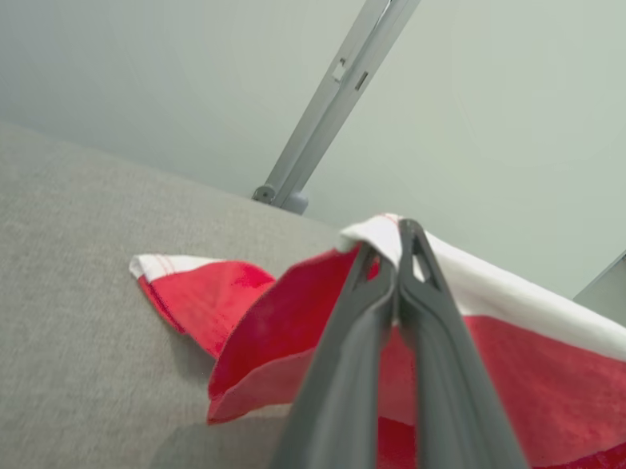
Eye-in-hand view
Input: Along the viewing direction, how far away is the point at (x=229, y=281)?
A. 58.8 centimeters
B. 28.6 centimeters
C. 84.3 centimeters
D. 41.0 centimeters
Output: B
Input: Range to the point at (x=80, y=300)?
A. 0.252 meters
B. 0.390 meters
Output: A
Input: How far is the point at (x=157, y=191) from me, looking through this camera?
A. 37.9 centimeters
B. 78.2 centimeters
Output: A
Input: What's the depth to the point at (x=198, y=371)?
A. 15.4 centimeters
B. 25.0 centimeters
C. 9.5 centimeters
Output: B
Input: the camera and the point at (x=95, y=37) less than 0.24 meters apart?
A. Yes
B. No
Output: B
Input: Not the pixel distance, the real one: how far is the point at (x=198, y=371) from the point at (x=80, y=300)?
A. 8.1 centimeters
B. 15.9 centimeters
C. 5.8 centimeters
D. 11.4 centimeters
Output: A
